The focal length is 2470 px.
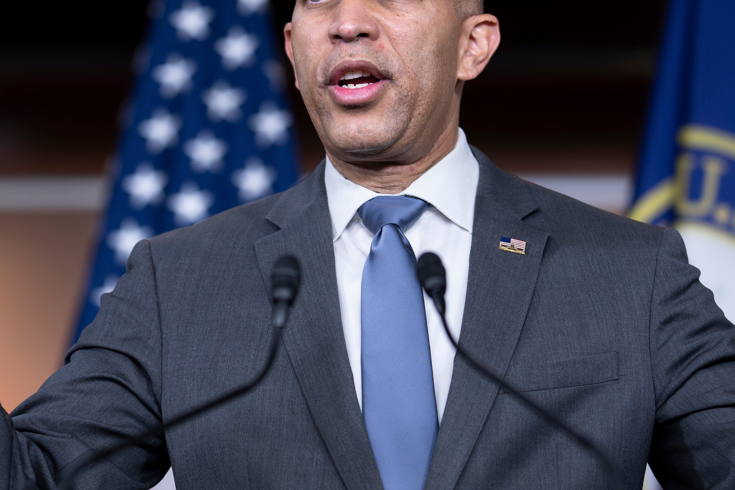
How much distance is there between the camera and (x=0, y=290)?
972 cm

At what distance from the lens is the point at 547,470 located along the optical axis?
304 cm

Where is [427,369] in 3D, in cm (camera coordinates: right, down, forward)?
(8, 16, 314)

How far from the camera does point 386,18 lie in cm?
361

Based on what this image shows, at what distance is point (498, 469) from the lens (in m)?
3.01

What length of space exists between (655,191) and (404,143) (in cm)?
275

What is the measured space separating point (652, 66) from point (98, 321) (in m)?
6.31

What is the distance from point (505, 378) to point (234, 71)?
3791 millimetres

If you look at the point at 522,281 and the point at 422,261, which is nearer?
the point at 422,261

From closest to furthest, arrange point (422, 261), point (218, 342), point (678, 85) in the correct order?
point (422, 261) < point (218, 342) < point (678, 85)

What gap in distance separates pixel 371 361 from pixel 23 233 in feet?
22.5

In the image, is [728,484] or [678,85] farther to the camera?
[678,85]

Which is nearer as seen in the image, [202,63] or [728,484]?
[728,484]

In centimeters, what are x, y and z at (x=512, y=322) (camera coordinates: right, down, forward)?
(19, 10, 320)

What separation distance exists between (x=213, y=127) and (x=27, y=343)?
306 cm

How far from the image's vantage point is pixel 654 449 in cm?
328

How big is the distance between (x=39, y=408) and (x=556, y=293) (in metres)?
0.71

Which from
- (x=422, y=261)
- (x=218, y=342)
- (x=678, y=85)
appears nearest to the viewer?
(x=422, y=261)

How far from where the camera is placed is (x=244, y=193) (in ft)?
21.9

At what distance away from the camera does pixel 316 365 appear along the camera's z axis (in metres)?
3.14

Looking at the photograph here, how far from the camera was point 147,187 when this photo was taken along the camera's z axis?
6.68 metres

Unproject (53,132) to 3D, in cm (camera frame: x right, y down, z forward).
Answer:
(-128, -46, 1007)

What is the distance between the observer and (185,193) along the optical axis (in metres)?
6.67
